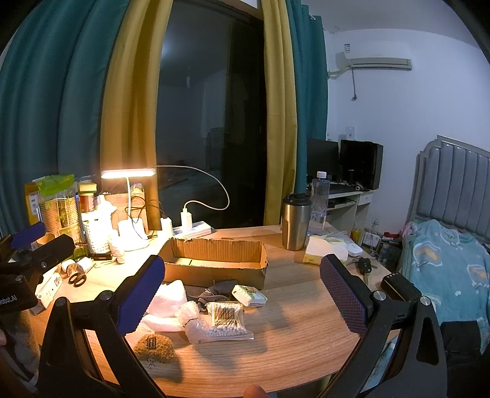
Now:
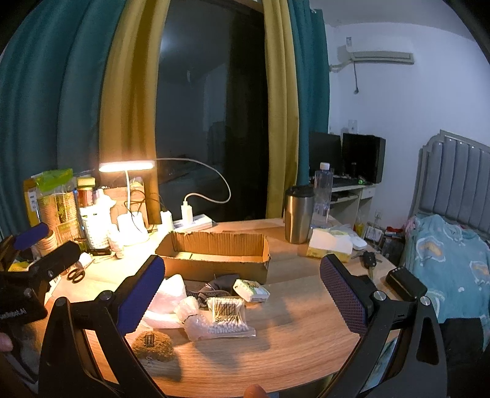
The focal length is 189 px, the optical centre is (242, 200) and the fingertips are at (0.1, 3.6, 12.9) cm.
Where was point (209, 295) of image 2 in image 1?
[209, 300]
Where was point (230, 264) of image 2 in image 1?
[228, 270]
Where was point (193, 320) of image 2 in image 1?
[194, 324]
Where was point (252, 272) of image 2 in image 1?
[250, 278]
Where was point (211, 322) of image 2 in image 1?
[211, 325]
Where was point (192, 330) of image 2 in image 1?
[192, 333]
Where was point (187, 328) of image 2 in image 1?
[187, 331]
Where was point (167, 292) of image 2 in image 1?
[168, 297]
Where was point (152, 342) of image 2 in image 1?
[154, 345]
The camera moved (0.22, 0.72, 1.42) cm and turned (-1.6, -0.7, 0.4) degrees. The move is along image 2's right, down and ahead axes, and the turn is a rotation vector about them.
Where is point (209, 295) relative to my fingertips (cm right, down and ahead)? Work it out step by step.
In image 1: (209, 300)
Lens distortion: too large to triangulate
Estimated depth ≈ 33.5 cm
Right of the camera ≈ -6.4 cm
Down from the camera ≈ 18.8 cm
From the fingertips = (right, down, depth) - fingertips = (-6.4, 18.8, 33.5) - (0.1, 3.6, 12.9) = (-6.5, 15.2, 20.6) cm
Between the fingers? no
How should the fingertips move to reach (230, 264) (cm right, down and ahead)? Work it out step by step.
In image 1: (228, 270)
Lens distortion: small
Without the rotation = (228, 270) rotated by (1.6, 0.7, -0.4) degrees = (231, 264)
Disparity in x = 231 - 230 = 1 px, too small to triangulate
Estimated depth ≈ 36.3 cm
Right of the camera ≈ -2.4 cm
Down from the camera ≈ 12.8 cm
From the fingertips = (right, down, depth) - fingertips = (-2.4, 12.8, 36.3) - (0.1, 3.6, 12.9) = (-2.5, 9.2, 23.4) cm
Between the fingers? no
